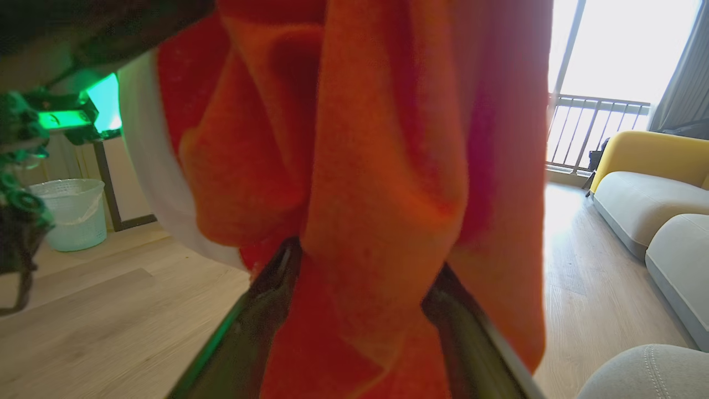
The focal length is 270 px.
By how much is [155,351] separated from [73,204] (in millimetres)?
822

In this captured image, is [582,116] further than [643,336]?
Yes

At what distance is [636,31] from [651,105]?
2.328 ft

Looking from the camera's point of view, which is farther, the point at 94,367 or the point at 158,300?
the point at 158,300

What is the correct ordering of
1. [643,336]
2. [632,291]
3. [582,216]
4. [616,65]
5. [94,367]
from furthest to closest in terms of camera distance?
[616,65], [582,216], [632,291], [643,336], [94,367]

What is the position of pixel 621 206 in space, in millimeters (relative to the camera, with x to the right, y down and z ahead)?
(1560, 49, 1559)

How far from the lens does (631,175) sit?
5.810 feet

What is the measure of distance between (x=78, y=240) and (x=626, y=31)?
4.36 metres

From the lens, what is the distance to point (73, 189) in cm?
112.0

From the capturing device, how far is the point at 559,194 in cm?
240.4

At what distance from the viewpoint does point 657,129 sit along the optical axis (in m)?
2.38

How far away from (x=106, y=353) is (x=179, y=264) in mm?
407

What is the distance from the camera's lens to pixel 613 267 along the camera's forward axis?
4.097 ft

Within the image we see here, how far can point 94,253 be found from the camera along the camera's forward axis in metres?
1.07

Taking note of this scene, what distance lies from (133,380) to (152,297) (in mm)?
311

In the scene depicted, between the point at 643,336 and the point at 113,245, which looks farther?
the point at 113,245

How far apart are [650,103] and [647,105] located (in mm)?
24

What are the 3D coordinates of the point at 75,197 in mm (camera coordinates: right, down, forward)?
(-1119, -6, 1065)

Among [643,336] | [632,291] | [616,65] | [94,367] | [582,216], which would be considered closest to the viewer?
[94,367]

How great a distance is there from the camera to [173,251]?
43.76 inches

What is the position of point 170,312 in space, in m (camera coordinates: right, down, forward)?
(-0.540, 0.336, 0.798)

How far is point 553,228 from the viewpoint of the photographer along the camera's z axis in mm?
1653

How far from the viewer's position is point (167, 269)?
3.283ft
